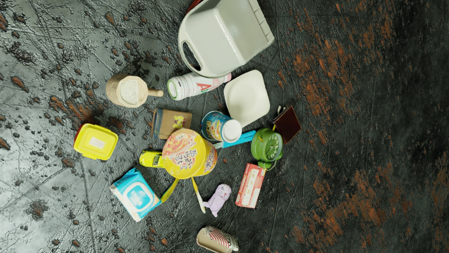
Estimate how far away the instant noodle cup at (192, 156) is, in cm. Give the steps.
Edges: (161, 155), (217, 155)
Physical size across the view ≈ 16.0 cm
Size in pixels = 217 - 161 = 56 px
Focal length ≈ 320 px
Depth = focal length · physical size / size in pixels = 320 · 16.0 / 56 = 91.4 cm
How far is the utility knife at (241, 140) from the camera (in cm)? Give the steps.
Edges: (213, 146), (256, 131)
Physical size across the view ≈ 14.9 cm
Size in pixels = √((256 - 213)² + (146 - 131)²) = 46 px
Depth = focal length · physical size / size in pixels = 320 · 14.9 / 46 = 103.7 cm
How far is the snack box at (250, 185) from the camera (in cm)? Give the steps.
Edges: (257, 165), (244, 207)
Physical size across the view ≈ 15.4 cm
Size in pixels = √((257 - 244)² + (207 - 165)²) = 44 px
Depth = focal length · physical size / size in pixels = 320 · 15.4 / 44 = 112.0 cm
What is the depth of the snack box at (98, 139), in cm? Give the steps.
Edges: (75, 135), (114, 148)
Physical size across the view ≈ 10.4 cm
Size in pixels = √((114 - 75)² + (148 - 135)²) = 41 px
Depth = focal length · physical size / size in pixels = 320 · 10.4 / 41 = 81.2 cm
